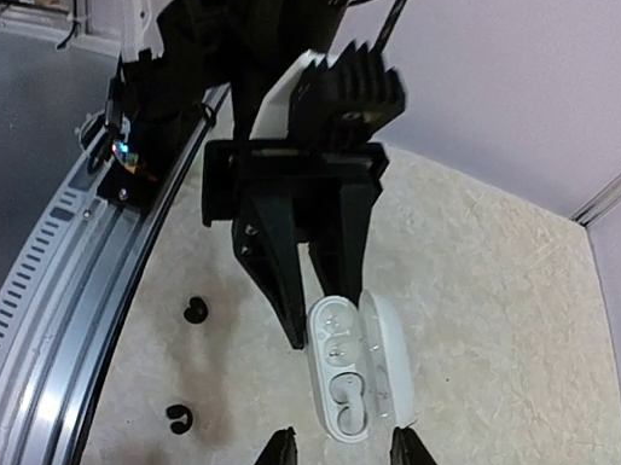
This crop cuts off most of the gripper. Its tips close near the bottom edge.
how far forward must the claw go to be level with the small white charging case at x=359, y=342
Tell me briefly.
About 7.8 cm, forward only.
Quick one: lateral offset from the jaws to the white earbud? Tell me briefly.
Looks like 0.2 cm right.
Estimate depth: the white earbud. Tell me briefly.
Approximately 16.6 cm.
